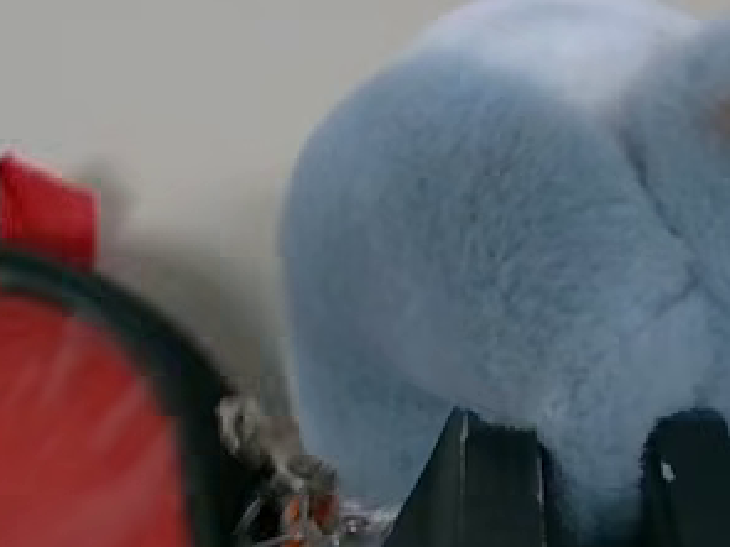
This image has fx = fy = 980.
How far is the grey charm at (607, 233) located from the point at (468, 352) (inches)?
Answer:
0.6
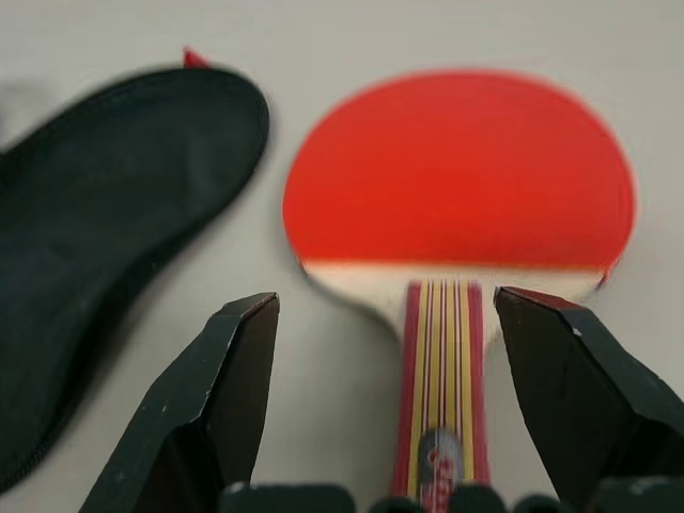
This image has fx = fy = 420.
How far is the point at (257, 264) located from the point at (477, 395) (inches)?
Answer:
4.0
